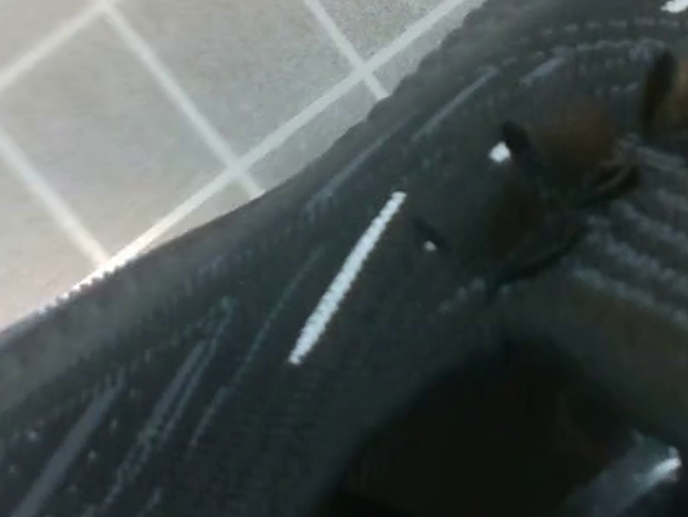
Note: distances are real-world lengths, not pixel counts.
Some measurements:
Q1. Tell me how far it is between the spot at (163,169) and the spot at (405,23). Reply in plain English.
A1. Roughly 69 millimetres in a straight line.

Q2. how far apart the spot at (52,204) and the spot at (89,181)
Reply in plain English.
A2. Roughly 10 millimetres.

Q3. Say the depth of the spot at (52,204). Reply in plain English.
A3. Maybe 255 millimetres.

Q4. Let me know whether the spot at (175,23) is farther from the camera than 200 millimetres.
A4. Yes.

Q5. Tell me how far into the scene the spot at (405,23) sits, measured from the camera. Reply in plain English.
A5. Roughly 264 millimetres.

Q6. Camera-to-spot at (200,46) range? Reply in plain English.
A6. Close to 257 millimetres.

